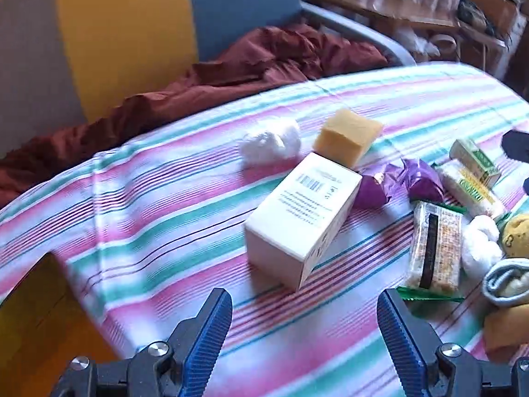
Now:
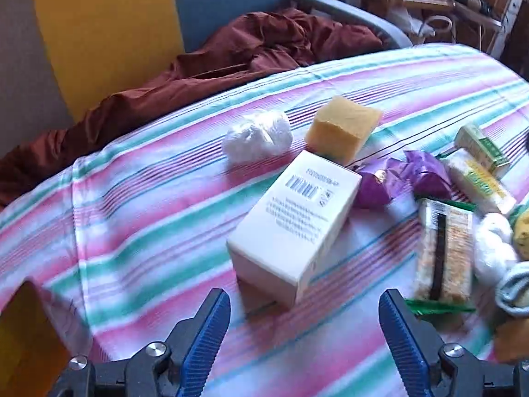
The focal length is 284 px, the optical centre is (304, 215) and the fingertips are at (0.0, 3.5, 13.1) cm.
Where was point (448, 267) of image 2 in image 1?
[439, 260]
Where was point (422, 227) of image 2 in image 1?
[416, 225]
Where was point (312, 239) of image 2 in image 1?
[318, 225]
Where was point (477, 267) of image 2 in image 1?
[465, 261]
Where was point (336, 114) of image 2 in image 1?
[341, 123]
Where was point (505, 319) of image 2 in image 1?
[491, 309]
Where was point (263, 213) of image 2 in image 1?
[276, 202]
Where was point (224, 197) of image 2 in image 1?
[238, 192]
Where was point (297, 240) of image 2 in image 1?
[305, 225]
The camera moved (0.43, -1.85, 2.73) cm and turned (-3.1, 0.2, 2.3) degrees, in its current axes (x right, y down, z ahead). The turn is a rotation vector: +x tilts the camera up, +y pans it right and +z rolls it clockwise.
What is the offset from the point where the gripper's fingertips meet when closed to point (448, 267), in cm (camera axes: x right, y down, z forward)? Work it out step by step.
Same point in image 1: (439, 260)
Lens distortion: too large to triangulate
Depth ≈ 19.5 cm
Right of the camera ≈ 11.1 cm
Down from the camera ≈ 4.0 cm
From the fingertips = (right, down, depth) − fingertips = (11.1, 4.0, 19.5) − (0.0, 3.5, 13.1) = (11.1, 0.5, 6.4) cm
Between the fingers? no
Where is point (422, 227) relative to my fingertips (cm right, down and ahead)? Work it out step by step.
Same point in image 1: (416, 225)
Lens distortion: small
Corrected for the turn = (416, 225) rotated by (3.1, -0.2, -2.3) degrees = (415, 205)
Shift in y = 205 − 227 = -22 px
Pixels from centre = 205 − 215 = -10 px
Depth = (focal length × move down − pixels from centre × move ahead) / shift = (284 × (-1.85) − (-10) × 2.73) / (-22) = (-525.4 − (-27.3)) / (-22) = -498.1 / (-22) = 22.6 cm
Right of the camera ≈ 10.0 cm
Down from the camera ≈ 1.0 cm
From the fingertips = (right, down, depth) − fingertips = (10.0, 1.0, 22.6) − (0.0, 3.5, 13.1) = (10.0, -2.5, 9.5) cm
Between the fingers? no
